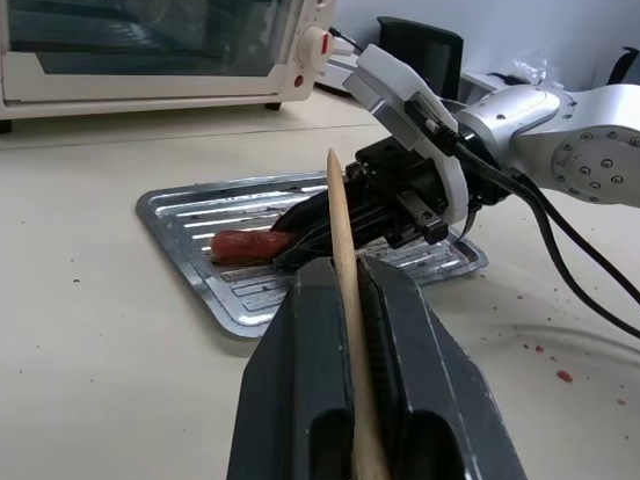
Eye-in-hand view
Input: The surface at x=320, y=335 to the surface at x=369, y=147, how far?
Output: Around 24.4 cm.
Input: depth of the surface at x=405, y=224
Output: It's roughly 27.7 cm from the lens.
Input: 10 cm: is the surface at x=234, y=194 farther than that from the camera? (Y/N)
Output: Y.
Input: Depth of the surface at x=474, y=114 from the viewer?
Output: The depth is 28.4 cm.
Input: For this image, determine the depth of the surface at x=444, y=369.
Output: Somewhere near 6.6 cm.
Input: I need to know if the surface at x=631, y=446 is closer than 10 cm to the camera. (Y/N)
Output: N.
